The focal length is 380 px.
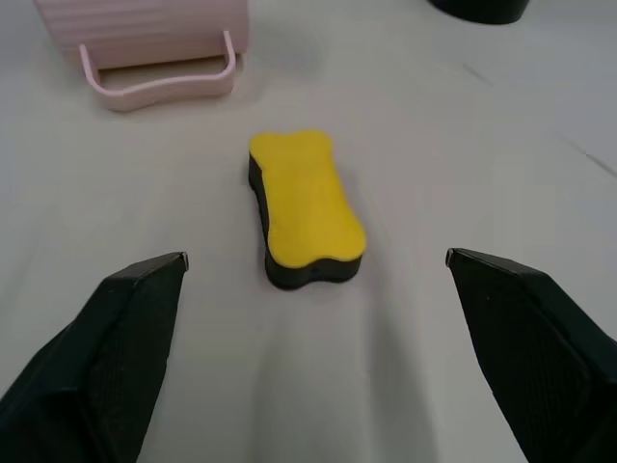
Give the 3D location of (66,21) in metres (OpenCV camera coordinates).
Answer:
(-0.119, -0.105, 0.188)

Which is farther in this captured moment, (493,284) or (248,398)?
(248,398)

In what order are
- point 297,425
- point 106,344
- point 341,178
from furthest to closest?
point 341,178
point 297,425
point 106,344

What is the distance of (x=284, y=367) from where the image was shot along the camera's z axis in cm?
13.6

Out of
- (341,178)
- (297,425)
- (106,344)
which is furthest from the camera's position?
(341,178)

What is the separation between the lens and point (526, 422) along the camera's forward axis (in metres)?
0.069

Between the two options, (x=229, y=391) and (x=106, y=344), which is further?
(x=229, y=391)

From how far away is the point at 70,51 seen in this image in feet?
0.653

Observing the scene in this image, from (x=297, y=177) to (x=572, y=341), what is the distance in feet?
0.399

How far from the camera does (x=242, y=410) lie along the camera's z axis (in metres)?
0.124

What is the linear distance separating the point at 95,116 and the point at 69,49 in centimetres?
3.5

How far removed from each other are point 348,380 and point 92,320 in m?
0.095

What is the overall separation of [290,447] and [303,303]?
51mm

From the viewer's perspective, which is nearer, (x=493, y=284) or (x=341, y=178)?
(x=493, y=284)

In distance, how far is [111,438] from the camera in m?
0.061

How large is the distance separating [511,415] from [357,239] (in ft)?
0.276

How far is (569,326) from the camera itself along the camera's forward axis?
0.062m

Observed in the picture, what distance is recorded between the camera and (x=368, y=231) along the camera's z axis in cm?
17.5

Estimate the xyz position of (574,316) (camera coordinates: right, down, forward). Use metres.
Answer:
(0.046, 0.015, 0.064)

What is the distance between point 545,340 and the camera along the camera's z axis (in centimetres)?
6.5

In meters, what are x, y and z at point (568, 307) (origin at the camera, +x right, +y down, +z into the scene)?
(0.046, 0.013, 0.066)

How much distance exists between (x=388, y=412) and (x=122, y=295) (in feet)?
0.322

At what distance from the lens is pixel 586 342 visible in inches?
2.34
